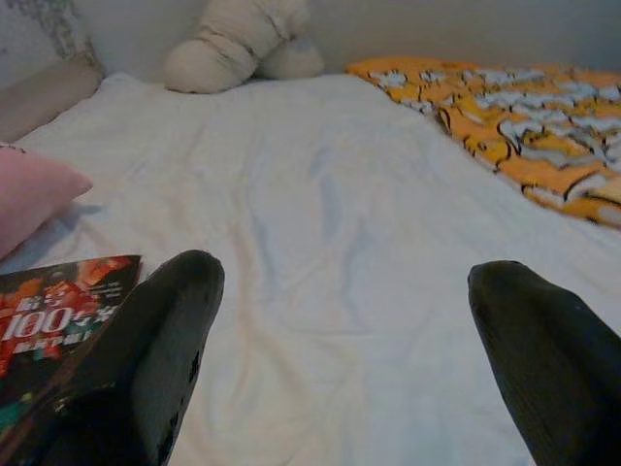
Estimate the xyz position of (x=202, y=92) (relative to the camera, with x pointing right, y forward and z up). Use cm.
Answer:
(-27.9, 97.5, 34.8)

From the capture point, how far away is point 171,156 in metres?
0.634

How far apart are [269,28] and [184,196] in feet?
2.281

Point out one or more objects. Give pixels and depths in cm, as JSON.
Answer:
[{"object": "magazine", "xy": [58, 311], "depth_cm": 31.2}]

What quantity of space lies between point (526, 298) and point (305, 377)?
8.81 inches

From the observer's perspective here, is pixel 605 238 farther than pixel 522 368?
Yes

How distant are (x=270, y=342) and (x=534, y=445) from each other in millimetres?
245

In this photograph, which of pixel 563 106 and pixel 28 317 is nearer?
pixel 28 317

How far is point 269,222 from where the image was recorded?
0.457 metres

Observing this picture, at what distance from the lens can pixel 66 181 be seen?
16.77 inches

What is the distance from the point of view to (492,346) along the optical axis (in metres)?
0.091

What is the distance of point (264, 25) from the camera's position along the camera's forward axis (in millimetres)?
1007

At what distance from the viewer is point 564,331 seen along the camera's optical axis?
67 mm

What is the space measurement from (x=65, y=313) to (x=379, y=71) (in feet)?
3.482

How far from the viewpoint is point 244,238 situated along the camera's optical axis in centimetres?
43.0

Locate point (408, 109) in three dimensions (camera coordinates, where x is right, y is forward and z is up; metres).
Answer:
(0.198, 0.850, 0.267)

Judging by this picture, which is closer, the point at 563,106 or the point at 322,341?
the point at 322,341

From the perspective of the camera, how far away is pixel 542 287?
0.079 m
